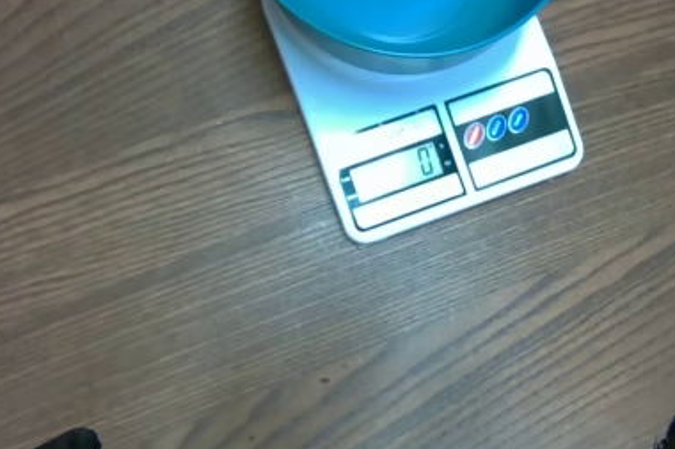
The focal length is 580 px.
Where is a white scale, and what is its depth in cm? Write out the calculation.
Location: (441, 141)
Opposite edges: (306, 121), (543, 36)
Apparent span = sqrt((543 - 306)^2 + (121 - 36)^2) = 252 px
Real span ≈ 15.1 cm
Depth = focal length * real span / apparent span = 580 * 15.1 / 252 = 34.8 cm
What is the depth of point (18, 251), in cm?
33.1
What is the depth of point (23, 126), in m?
0.338
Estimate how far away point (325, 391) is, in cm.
33.7
